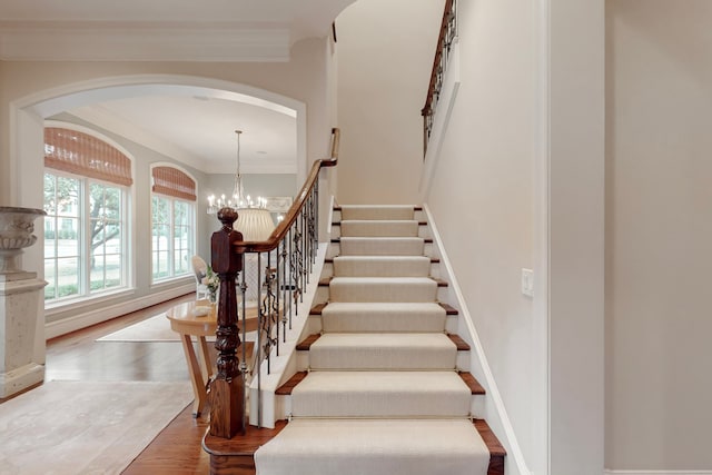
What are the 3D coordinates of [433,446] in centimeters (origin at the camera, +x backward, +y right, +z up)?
(-169, 38, -102)

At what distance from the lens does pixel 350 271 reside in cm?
306

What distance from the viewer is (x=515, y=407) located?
167cm

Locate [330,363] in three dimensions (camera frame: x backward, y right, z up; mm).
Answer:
(-2244, -162, -816)

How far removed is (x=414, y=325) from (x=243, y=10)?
2.83 m

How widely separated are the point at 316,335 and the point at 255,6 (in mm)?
2605

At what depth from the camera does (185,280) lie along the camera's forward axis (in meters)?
7.45

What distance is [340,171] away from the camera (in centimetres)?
490

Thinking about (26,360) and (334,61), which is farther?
(334,61)

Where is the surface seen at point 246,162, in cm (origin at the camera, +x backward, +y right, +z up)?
(-796, -252, 172)

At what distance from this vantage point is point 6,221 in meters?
2.76

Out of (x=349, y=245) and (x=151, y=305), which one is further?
(x=151, y=305)

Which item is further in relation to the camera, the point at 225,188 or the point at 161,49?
the point at 225,188

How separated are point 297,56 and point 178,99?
2369mm

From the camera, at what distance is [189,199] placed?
7.52 m

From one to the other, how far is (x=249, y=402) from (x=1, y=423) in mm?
1890

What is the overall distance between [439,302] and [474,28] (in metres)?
1.99

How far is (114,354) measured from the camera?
3.74 meters

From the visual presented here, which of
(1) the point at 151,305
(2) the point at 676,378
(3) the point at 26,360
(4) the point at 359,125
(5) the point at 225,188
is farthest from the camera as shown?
(5) the point at 225,188

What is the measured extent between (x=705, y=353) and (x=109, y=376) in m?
4.15

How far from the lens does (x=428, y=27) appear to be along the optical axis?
15.9ft

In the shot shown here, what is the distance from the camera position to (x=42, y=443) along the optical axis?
2107mm

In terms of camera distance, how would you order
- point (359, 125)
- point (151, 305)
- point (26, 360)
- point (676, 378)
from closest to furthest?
point (676, 378)
point (26, 360)
point (359, 125)
point (151, 305)
